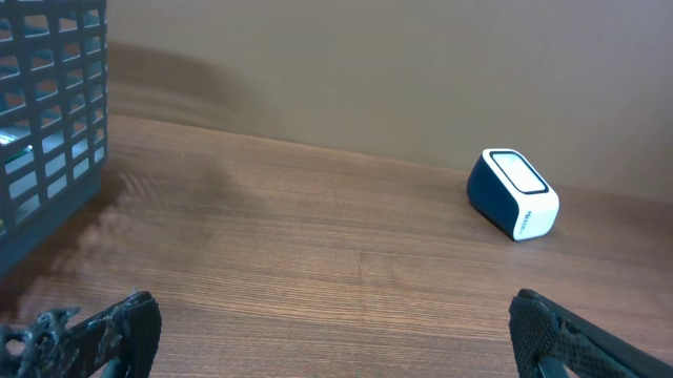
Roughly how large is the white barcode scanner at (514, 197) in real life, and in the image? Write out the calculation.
Real span ≈ 14.0 cm
Edge pixels: (478, 161), (548, 231)
Span in the image = √((548 − 478)² + (231 − 161)²) = 99 px
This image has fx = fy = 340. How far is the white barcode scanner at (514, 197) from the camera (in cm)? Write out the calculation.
Depth = focal length × real span / span in the image = 340 × 14.0 / 99 = 48.1 cm
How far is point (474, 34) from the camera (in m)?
0.54
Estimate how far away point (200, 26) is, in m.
0.52
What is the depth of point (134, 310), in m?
0.08
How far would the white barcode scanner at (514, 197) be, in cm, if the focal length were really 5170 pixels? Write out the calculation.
Depth = focal length × real span / span in the image = 5170 × 14.0 / 99 = 731.1 cm
